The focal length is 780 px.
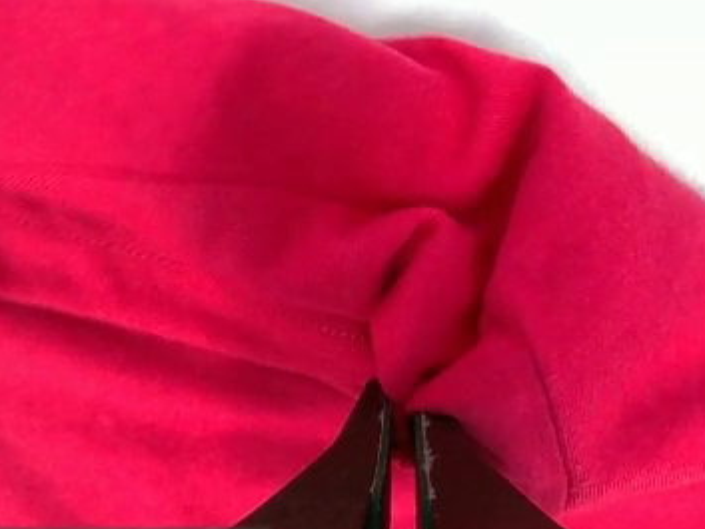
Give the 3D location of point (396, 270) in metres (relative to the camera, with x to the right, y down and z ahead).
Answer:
(0.008, 0.001, 0.141)

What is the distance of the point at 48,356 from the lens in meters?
0.15

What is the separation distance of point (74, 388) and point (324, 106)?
7.2cm

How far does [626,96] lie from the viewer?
0.14m

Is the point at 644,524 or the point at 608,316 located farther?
the point at 644,524

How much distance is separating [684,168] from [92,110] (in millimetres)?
109

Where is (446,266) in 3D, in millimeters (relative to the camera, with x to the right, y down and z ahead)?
(17, 0, 139)

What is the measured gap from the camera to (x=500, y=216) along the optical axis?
0.458 feet

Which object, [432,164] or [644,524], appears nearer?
[432,164]

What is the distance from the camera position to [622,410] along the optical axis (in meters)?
0.14

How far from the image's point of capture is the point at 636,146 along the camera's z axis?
142mm

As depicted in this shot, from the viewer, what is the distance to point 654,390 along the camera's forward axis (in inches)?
5.57

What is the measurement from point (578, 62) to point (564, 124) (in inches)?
0.68

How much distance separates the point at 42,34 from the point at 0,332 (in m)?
0.05

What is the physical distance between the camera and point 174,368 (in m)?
0.15

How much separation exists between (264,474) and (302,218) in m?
0.05

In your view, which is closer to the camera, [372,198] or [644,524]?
[372,198]

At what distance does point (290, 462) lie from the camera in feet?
0.51

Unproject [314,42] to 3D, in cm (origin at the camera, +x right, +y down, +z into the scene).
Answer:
(-0.6, -3.6, 13.0)

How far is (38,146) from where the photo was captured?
13.3 cm
